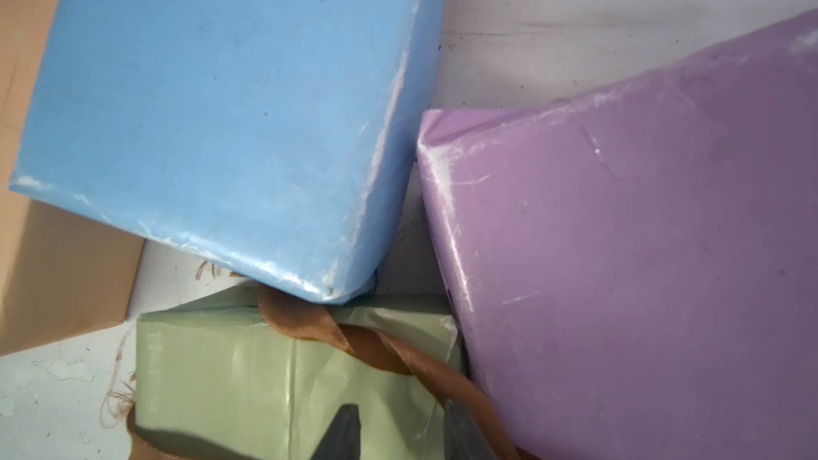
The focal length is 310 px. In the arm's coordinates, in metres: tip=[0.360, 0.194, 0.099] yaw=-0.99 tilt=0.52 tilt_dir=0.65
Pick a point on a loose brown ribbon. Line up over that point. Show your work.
Loose brown ribbon: at (382, 345)
Spot straight below the gripper: (400, 401)
Error right in the picture: about -0.006 m
Error up in the picture: about 0.018 m
Picture right, in the arm's axes = (cos(yaw), sin(yaw)) = (cos(-0.99), sin(-0.99)) = (0.549, -0.836)
Picture up, in the arm's axes = (-sin(yaw), cos(yaw)) = (0.836, 0.549)
Move = error right * picture right + error up * picture up = -0.006 * (0.549, -0.836) + 0.018 * (0.836, 0.549) = (0.012, 0.015) m
New position = tip + move = (0.360, 0.194) + (0.012, 0.015) = (0.372, 0.209) m
Distance to move = sqrt(0.012^2 + 0.015^2) = 0.019 m
Lined up before moving (within 0.02 m)? 0.019 < 0.02, so yes
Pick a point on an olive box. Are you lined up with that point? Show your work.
Olive box: at (230, 371)
Spot straight below the gripper: (400, 401)
Error right in the picture: about -0.064 m
Error up in the picture: about 0.007 m
Picture right, in the arm's axes = (cos(yaw), sin(yaw)) = (cos(-0.99), sin(-0.99)) = (0.549, -0.836)
Picture up, in the arm's axes = (-sin(yaw), cos(yaw)) = (0.836, 0.549)
Move = error right * picture right + error up * picture up = -0.064 * (0.549, -0.836) + 0.007 * (0.836, 0.549) = (-0.029, 0.057) m
New position = tip + move = (0.360, 0.194) + (-0.029, 0.057) = (0.331, 0.251) m
Distance to move = sqrt((-0.029)^2 + 0.057^2) = 0.064 m
Lined up (within 0.02 m)? 0.064 >= 0.02, so no
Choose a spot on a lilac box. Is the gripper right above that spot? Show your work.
Lilac box: at (652, 262)
Spot straight below the gripper: (400, 401)
Error right in the picture: about 0.077 m
Error up in the picture: about 0.046 m
Picture right, in the arm's axes = (cos(yaw), sin(yaw)) = (cos(-0.99), sin(-0.99)) = (0.549, -0.836)
Picture up, in the arm's axes = (-sin(yaw), cos(yaw)) = (0.836, 0.549)
Move = error right * picture right + error up * picture up = 0.077 * (0.549, -0.836) + 0.046 * (0.836, 0.549) = (0.081, -0.039) m
New position = tip + move = (0.360, 0.194) + (0.081, -0.039) = (0.441, 0.155) m
Distance to move = sqrt(0.081^2 + (-0.039)^2) = 0.090 m
Lined up (within 0.02 m)? 0.090 >= 0.02, so no
